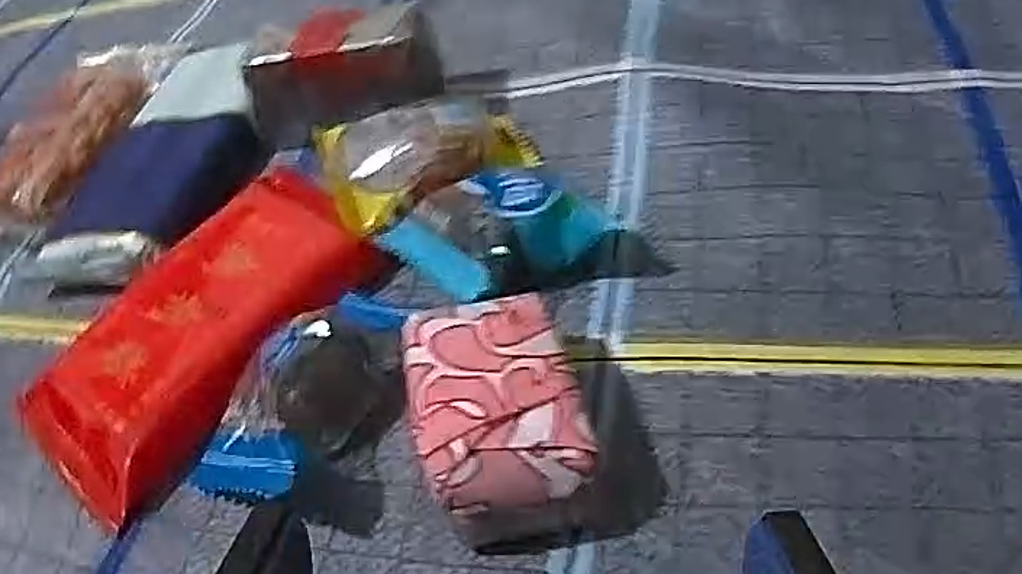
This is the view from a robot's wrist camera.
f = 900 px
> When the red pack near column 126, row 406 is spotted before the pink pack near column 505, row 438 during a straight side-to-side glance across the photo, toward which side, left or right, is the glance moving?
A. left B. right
B.
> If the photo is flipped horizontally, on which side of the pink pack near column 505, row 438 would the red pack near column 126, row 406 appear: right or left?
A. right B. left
A.
